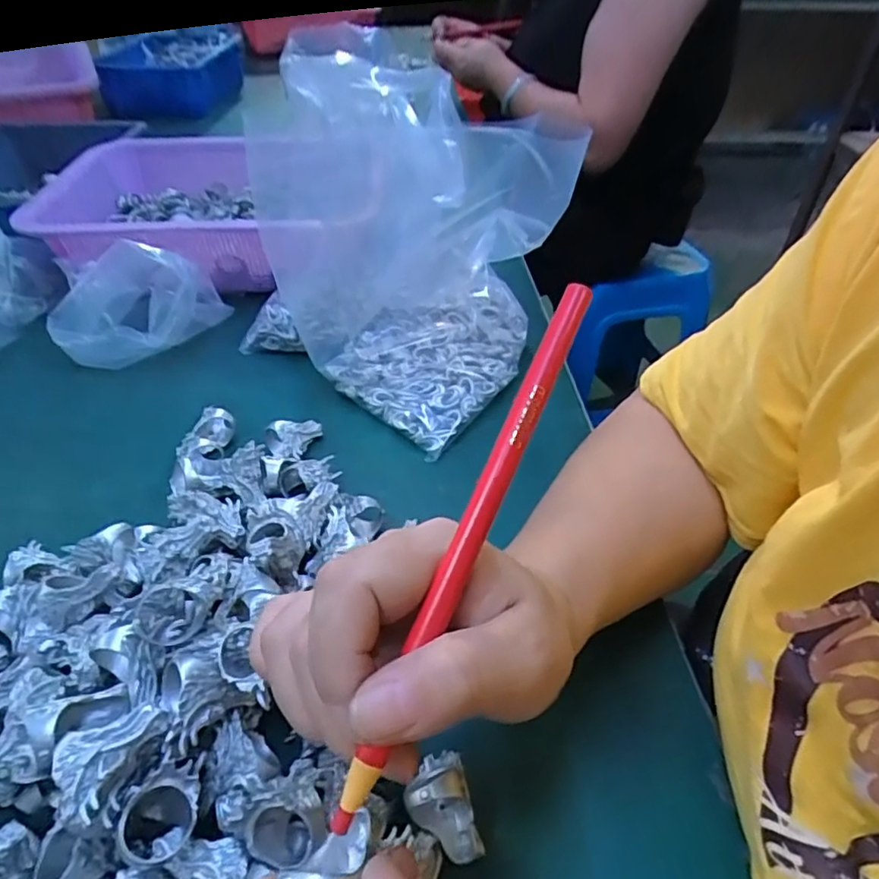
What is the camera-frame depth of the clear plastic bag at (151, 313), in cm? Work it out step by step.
Edge pixels: (70, 358), (196, 265)
True size across the view ~ 12.5 cm
Size in pixels = sqrt((196 - 70)**2 + (358 - 265)**2) = 157 px
Focal length ~ 600 px
Depth = focal length * true size / size in pixels = 600 * 12.5 / 157 = 47.8 cm
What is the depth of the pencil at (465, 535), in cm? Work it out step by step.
Edge pixels: (583, 284), (336, 835)
True size across the view ~ 17.6 cm
Size in pixels = sqrt((583 - 336)**2 + (835 - 284)**2) = 604 px
Depth = focal length * true size / size in pixels = 600 * 17.6 / 604 = 17.5 cm
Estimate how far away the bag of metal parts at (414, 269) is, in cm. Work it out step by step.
Edge pixels: (583, 128), (425, 453)
True size across the view ~ 25.4 cm
Size in pixels = sqrt((583 - 425)**2 + (453 - 128)**2) = 361 px
Depth = focal length * true size / size in pixels = 600 * 25.4 / 361 = 42.2 cm
